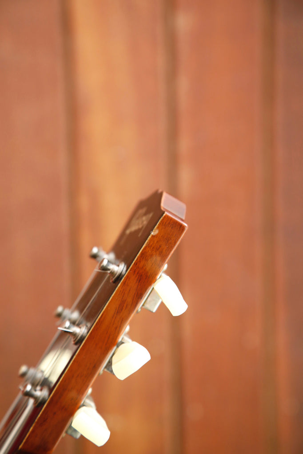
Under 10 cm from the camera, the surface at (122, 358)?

no

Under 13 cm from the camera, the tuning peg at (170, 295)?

no

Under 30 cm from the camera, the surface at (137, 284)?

yes

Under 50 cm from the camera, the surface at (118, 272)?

yes

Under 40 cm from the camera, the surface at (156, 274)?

yes

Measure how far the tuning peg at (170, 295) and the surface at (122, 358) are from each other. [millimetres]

About 35 mm apart.

